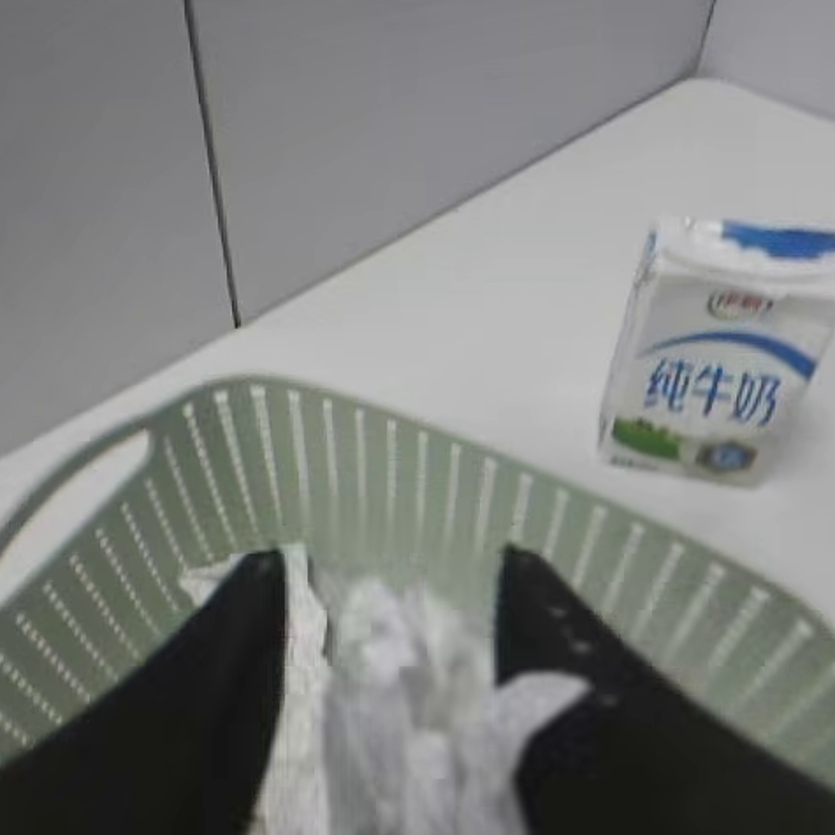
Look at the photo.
Operator: distance gripper fingertips→the basket near <389, 464>, in centimetres?
Robot: 16.3 centimeters
